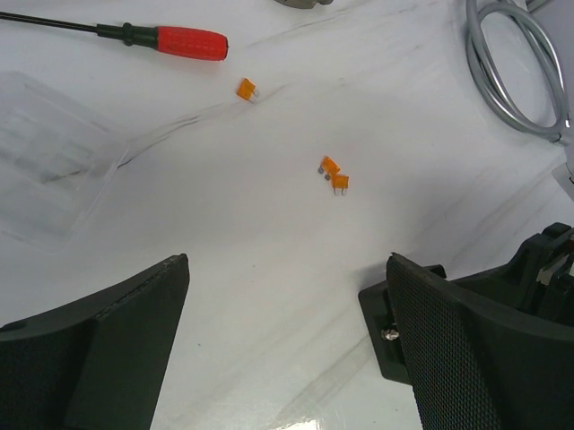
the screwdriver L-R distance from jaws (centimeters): left 8.1
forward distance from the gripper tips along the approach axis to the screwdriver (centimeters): 20.1
